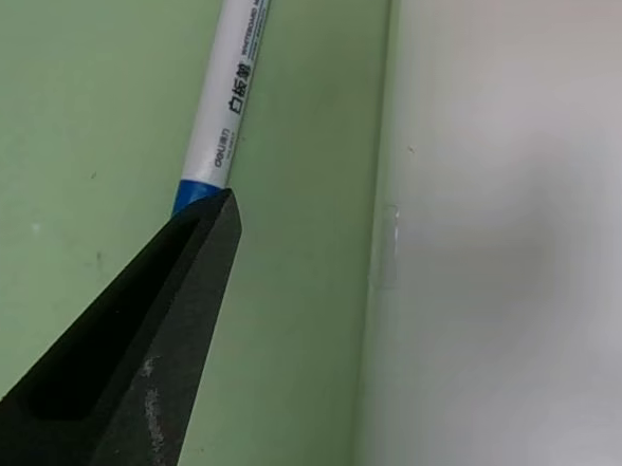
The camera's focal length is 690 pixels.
Q1. camera to the spot at pixel <475, 386> distance pls
A1. approx. 9.2 in

Q2. From the camera, how far is the spot at pixel <203, 35>?
A2. approx. 11.5 in

Q3. distance from camera to the spot at pixel <199, 259>?
A3. approx. 4.2 in

Q4. Can you tell me whether the spot at pixel <499, 297> or the spot at pixel <29, 74> is closer to the camera?
A4. the spot at pixel <499, 297>

Q5. How much distance separates the camera from the spot at pixel <185, 129>?
A5. approx. 11.2 in

Q6. How far back from the lens is the spot at pixel <261, 116>?
A6. approx. 10.9 in

Q7. Any idea how far the spot at pixel <185, 129> is from the spot at pixel <203, 35>?
A7. approx. 1.6 in

